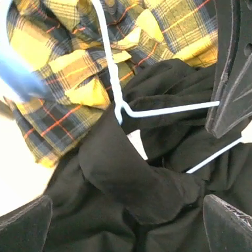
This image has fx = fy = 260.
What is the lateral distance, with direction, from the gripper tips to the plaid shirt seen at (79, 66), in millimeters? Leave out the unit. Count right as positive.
-74
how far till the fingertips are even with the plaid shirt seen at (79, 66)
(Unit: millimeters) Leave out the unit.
246
